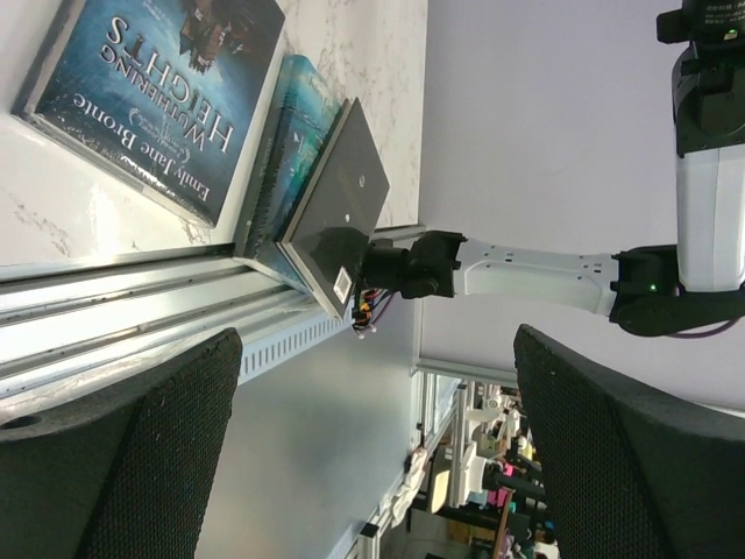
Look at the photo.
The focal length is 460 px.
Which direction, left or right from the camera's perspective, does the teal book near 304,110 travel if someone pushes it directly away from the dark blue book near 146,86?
Right
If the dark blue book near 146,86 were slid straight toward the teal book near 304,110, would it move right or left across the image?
Right
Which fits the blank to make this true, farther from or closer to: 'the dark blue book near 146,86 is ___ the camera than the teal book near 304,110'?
Closer to
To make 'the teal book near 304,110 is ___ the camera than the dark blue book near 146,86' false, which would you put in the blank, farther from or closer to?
Closer to
